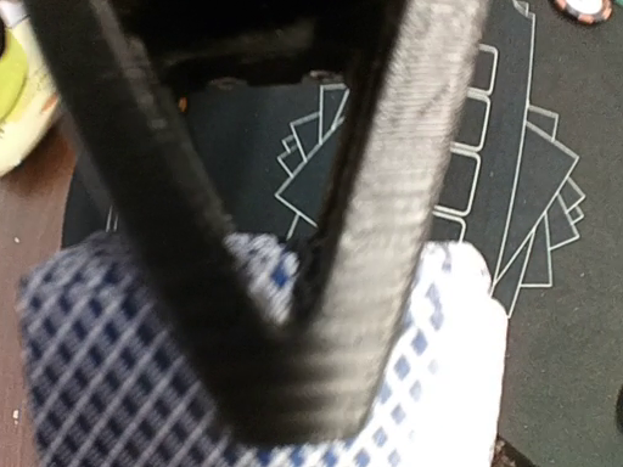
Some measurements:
Say which is nearer to the lens: the point at (286,88) or the point at (5,251). That would be the point at (286,88).
Is the point at (38,95) further back in the scene than the point at (511,322)? Yes
depth check: the point at (600,423) beyond the point at (481,433)? Yes
depth from camera for the point at (611,369) Approximately 6.1 in.
If I drew a straight line from the point at (38,95) to the point at (5,251), how long would it be? Around 5.4 in, point to point.
Now find how far the point at (481,433) is from the point at (286,88). Best guess: 8.7 in.
